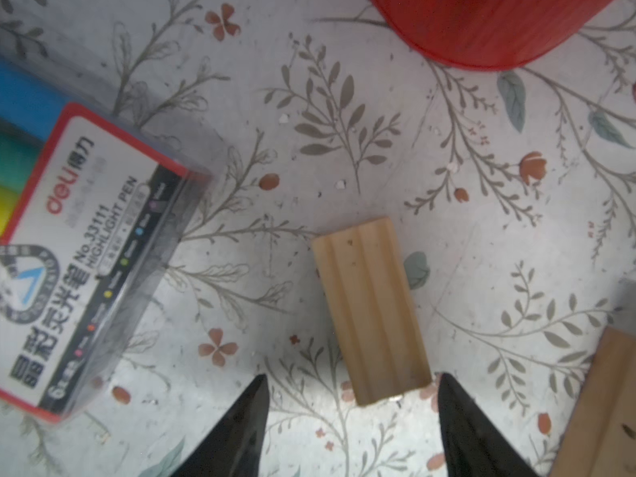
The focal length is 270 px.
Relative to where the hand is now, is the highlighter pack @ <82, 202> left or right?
Left, judging by the image.

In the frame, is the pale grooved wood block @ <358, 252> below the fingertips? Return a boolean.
False.

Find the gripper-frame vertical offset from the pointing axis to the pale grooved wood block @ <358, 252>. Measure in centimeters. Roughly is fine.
Move 4 cm up.

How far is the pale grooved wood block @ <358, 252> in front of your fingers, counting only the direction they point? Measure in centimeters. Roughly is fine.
Around 2 cm forward.

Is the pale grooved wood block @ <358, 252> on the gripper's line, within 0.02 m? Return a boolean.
False

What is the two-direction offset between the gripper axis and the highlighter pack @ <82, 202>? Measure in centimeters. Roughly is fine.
It's 8 cm left and 6 cm up.

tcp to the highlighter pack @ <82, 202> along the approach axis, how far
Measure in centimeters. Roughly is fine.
About 2 cm, forward only.

